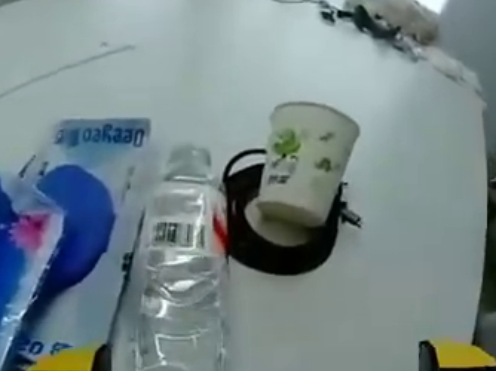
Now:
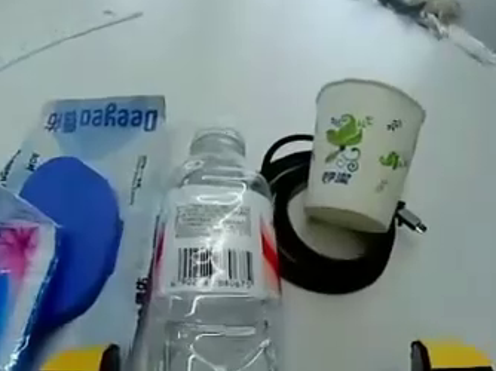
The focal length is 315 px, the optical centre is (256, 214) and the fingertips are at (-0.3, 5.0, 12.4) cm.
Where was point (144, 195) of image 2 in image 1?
[132, 195]
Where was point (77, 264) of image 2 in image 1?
[79, 242]
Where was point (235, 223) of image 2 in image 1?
[198, 218]
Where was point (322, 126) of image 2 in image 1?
[272, 140]
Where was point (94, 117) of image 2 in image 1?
[94, 135]
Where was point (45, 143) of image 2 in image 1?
[54, 153]
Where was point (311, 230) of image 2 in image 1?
[264, 223]
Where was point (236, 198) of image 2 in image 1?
[201, 199]
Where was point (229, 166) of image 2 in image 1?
[196, 174]
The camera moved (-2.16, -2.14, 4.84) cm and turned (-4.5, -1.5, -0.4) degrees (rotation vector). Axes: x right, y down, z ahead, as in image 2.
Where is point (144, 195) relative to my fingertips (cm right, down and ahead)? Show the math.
Match in image 1: (132, 195)
Lens distortion: small
Without the rotation = (132, 195) rotated by (4.5, 1.5, 0.4) degrees = (141, 169)
Parallax in y = 169 - 195 = -26 px
Pixels from centre = 169 - 214 = -45 px
Depth = (focal length * move down - pixels from centre * move ahead) / parallax = (315 * (-2.14) - (-45) * 4.84) / (-26) = (-674.1 - (-217.8)) / (-26) = -456.3 / (-26) = 17.6 cm
Right of the camera ≈ -6.5 cm
Down from the camera ≈ -1.1 cm
From the fingertips = (right, down, depth) - fingertips = (-6.5, -1.1, 17.6) - (-0.3, 5.0, 12.4) = (-6.2, -6.1, 5.2) cm
Is that point where the fingertips would close? no
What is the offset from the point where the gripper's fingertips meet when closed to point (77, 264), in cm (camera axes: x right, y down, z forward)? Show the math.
Match in image 1: (79, 242)
Lens distortion: noticeable, but triangulation still works here
Without the rotation = (79, 242) rotated by (4.5, 1.5, 0.4) degrees = (90, 216)
Parallax in y = 216 - 264 = -48 px
Pixels from centre = 216 - 214 = 2 px
Depth = (focal length * move down - pixels from centre * move ahead) / parallax = (315 * (-2.14) - 2 * 4.84) / (-48) = (-674.1 - 9.68) / (-48) = -683.78 / (-48) = 14.2 cm
Right of the camera ≈ -9.2 cm
Down from the camera ≈ 2.6 cm
From the fingertips = (right, down, depth) - fingertips = (-9.2, 2.6, 14.2) - (-0.3, 5.0, 12.4) = (-8.9, -2.4, 1.8) cm
Is that point where the fingertips would close? no
